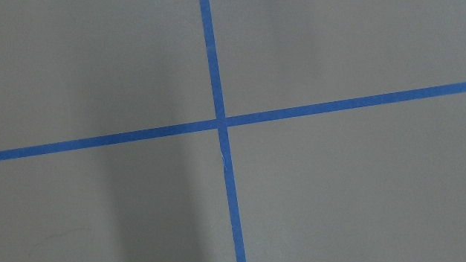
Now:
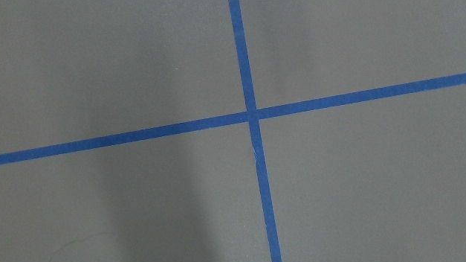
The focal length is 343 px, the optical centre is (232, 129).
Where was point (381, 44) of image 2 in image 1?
[342, 60]
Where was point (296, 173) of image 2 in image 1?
[260, 178]
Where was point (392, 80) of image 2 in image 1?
[351, 94]
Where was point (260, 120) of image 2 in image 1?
[228, 128]
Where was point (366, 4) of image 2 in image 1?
[329, 23]
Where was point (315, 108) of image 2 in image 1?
[280, 117]
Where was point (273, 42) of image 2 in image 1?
[242, 56]
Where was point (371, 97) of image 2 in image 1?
[332, 109]
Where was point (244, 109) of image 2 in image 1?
[214, 117]
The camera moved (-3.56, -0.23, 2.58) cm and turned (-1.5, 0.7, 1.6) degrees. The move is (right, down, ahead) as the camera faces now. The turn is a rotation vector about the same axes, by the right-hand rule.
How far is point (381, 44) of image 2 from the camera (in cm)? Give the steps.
Match in image 1: (342, 60)
Lens distortion: small
Corrected for the turn = (342, 60) rotated by (1.5, -0.7, -1.6) degrees = (336, 48)
Parallax in x = 336 - 381 = -45 px
Pixels from centre = 336 - 232 = 104 px
Depth = (focal length × move right - pixels from centre × move ahead) / parallax = (343 × (-3.56) - 104 × 2.58) / (-45) = (-1221.08 - 268.32) / (-45) = -1489.4 / (-45) = 33.1 cm
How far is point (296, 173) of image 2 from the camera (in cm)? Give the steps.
Match in image 1: (260, 178)
Lens distortion: small
Corrected for the turn = (260, 178) rotated by (1.5, -0.7, -1.6) degrees = (257, 168)
Parallax in x = 257 - 296 = -39 px
Pixels from centre = 257 - 232 = 25 px
Depth = (focal length × move right - pixels from centre × move ahead) / parallax = (343 × (-3.56) - 25 × 2.58) / (-39) = (-1221.08 - 64.5) / (-39) = -1285.58 / (-39) = 33.0 cm
